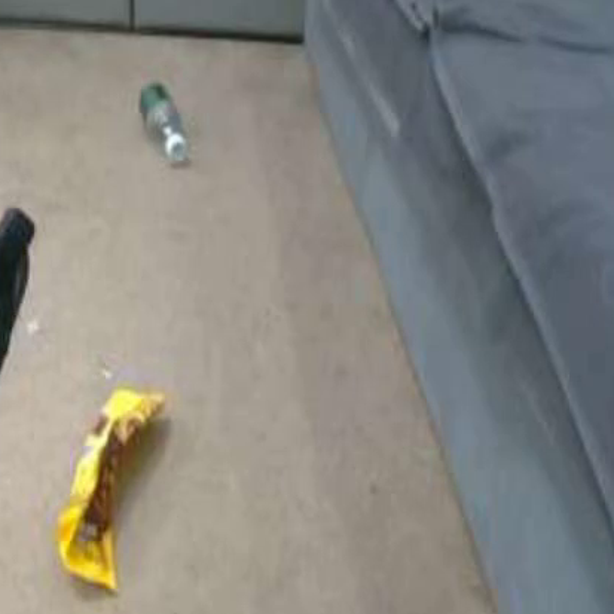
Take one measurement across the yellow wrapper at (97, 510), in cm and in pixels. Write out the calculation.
Physical size ≈ 17.2 cm
Edge pixels: (81, 576), (128, 389)
Apparent size = √((128 − 81)² + (576 − 389)²) = 193 px
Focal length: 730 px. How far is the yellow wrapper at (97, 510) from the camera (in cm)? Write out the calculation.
Distance from the camera = focal length × physical size ÷ apparent size = 730 × 17.2 ÷ 193 = 65.1 cm
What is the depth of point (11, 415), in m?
0.720
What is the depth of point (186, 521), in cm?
64.0
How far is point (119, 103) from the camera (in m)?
1.336
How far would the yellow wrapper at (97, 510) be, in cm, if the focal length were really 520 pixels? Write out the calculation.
Distance from the camera = focal length × physical size ÷ apparent size = 520 × 17.2 ÷ 193 = 46.3 cm
